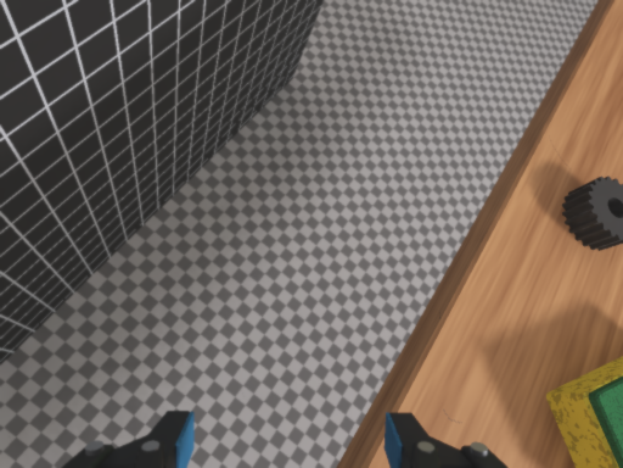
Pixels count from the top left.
> Let me check the distance from the surface at (x=459, y=251) to the gear @ (x=595, y=213).
a: 3.7 centimetres
b: 8.0 centimetres
b
> the gear @ (x=595, y=213) further than 60 centimetres from cam
a: Yes
b: No
b
> Tell me the distance from the camera to the surface at (x=459, y=251).
a: 27.9 centimetres
b: 44.0 centimetres
a
